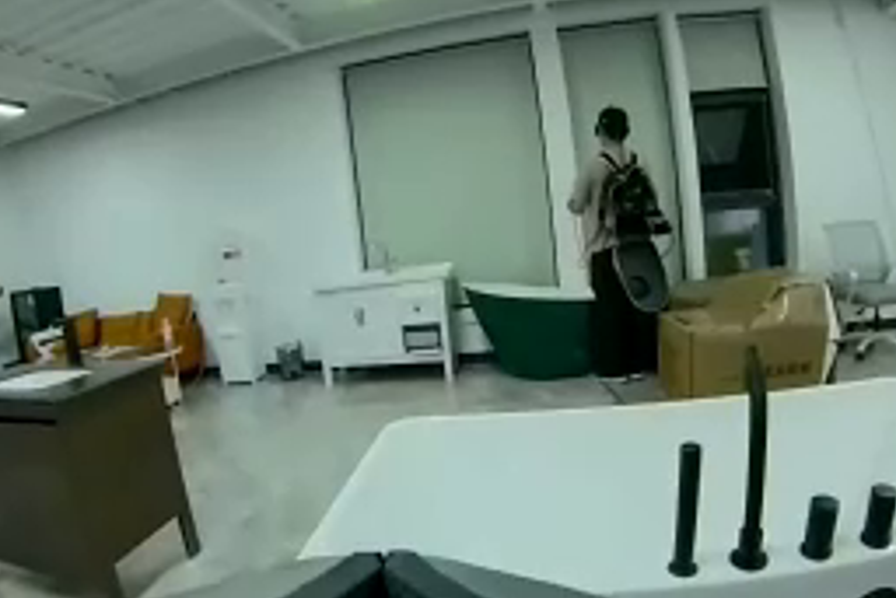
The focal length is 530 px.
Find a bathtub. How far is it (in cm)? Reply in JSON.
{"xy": [540, 326], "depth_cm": 331.7}
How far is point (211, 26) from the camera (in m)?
3.640
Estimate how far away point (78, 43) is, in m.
3.421
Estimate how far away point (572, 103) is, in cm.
386.5
